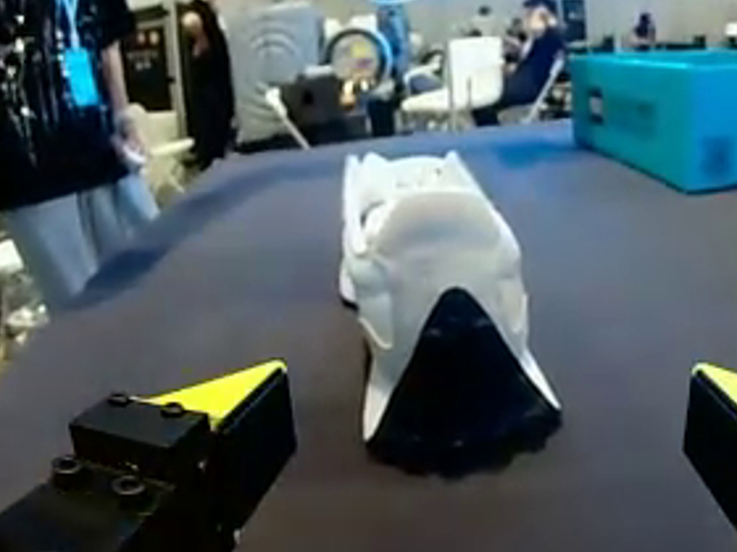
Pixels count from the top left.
How far is the spot at pixel (351, 130) from where the picture was taken? Report lengths in inches. Tell me briefly.
=> The depth of the spot at pixel (351, 130) is 117.2 in.
What's the extra depth of the spot at pixel (646, 90) beyond the spot at pixel (580, 361)? Report lengths in inches. Answer in a sentence.
=> The distance from the camera to the spot at pixel (646, 90) exceeds that to the spot at pixel (580, 361) by 10.6 in.
Any idea how far the spot at pixel (317, 274) is from the spot at pixel (580, 361)? Report lengths in inches. Answer in a sentence.
=> The direct distance between the spot at pixel (317, 274) and the spot at pixel (580, 361) works out to 9.7 in.
From this vantage point, how far off is the spot at pixel (285, 140)? Report lengths in inches. Answer in a sentence.
=> The z-distance from the camera to the spot at pixel (285, 140) is 126.8 in.
Between the spot at pixel (182, 411) and the spot at pixel (317, 274), how much farther out is the latter? Report lengths in inches. Answer in a sentence.
=> The distance from the camera to the spot at pixel (317, 274) exceeds that to the spot at pixel (182, 411) by 14.9 in.
